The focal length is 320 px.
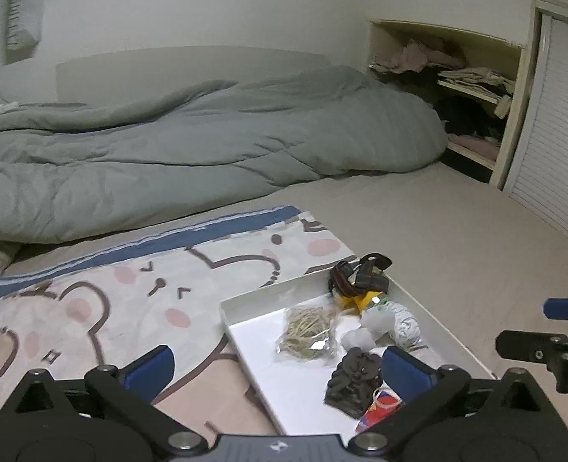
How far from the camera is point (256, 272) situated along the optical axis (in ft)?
1.837

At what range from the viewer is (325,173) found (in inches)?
37.76

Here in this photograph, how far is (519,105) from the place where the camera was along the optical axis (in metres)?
0.862

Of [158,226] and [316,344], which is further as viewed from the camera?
[158,226]

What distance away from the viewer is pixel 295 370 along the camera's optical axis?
1.268ft

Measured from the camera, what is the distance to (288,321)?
1.438ft

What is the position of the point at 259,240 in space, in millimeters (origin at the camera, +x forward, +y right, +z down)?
(623, -49, 19)

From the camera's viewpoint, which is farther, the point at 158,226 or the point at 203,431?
the point at 158,226

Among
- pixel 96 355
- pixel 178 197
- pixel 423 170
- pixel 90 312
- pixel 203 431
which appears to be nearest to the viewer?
pixel 203 431

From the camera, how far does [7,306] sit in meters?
0.387

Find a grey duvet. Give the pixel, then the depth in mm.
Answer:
(177, 152), 733 mm

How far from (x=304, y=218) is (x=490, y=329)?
445 mm

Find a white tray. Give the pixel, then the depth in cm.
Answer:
(255, 349), 41.3 cm

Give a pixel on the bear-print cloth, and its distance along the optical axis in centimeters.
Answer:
(67, 305), 41.9 centimeters

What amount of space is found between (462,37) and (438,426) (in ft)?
5.361

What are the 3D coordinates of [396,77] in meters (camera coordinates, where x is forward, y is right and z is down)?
(1.342, 0.540, -0.760)

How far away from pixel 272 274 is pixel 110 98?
923 millimetres

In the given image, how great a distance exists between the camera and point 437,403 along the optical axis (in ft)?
0.221

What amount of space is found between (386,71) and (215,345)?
147.7 centimetres

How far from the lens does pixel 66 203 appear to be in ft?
1.892
